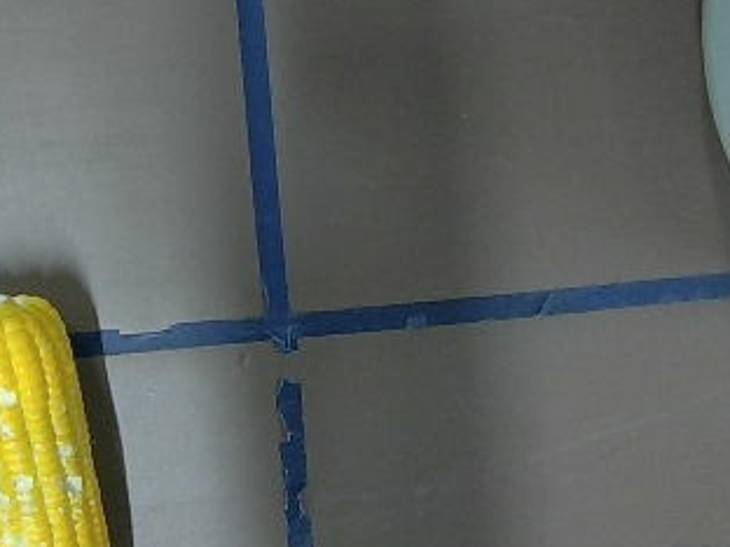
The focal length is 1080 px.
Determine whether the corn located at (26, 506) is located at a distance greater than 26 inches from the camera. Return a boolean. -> false
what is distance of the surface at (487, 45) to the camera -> 40.9 centimeters
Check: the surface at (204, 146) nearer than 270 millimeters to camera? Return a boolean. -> false
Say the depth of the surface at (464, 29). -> 40.6 centimeters
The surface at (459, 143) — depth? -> 41.5 centimeters
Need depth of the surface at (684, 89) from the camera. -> 42.3 centimeters
